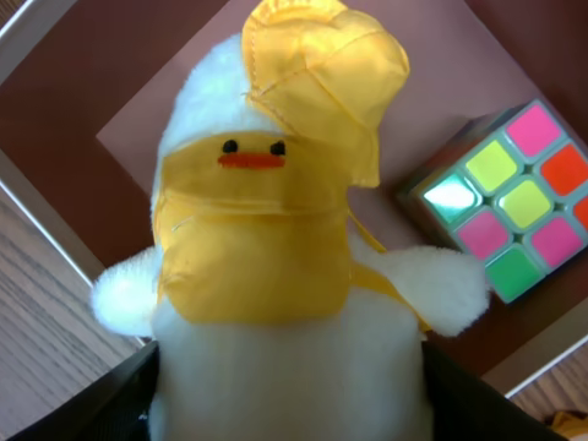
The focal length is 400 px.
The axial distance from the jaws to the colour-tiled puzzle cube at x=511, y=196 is 2.7 in.
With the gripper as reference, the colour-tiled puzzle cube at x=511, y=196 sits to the right.
